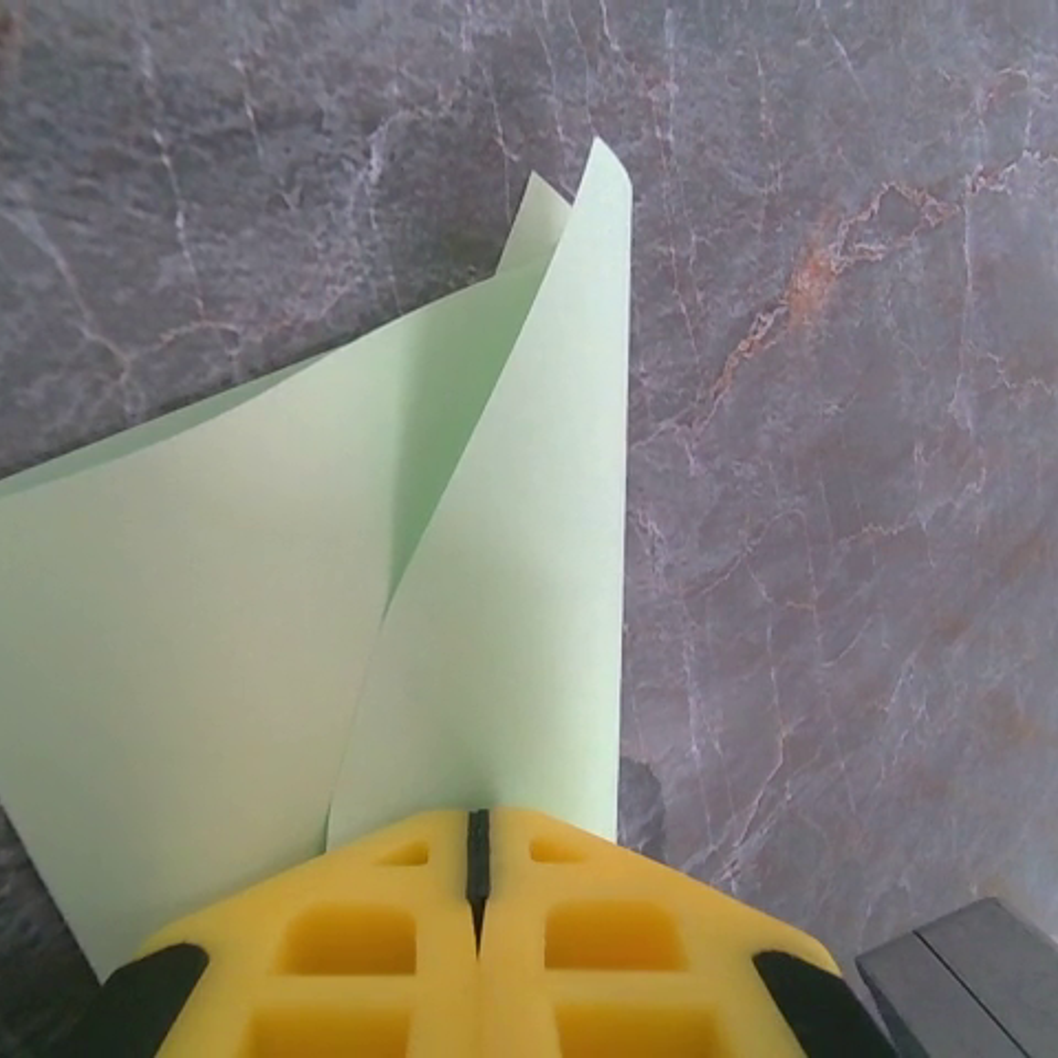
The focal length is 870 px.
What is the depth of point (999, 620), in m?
0.20
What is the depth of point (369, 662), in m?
0.08
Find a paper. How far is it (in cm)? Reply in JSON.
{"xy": [311, 605], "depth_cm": 7.8}
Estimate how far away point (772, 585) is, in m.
0.13
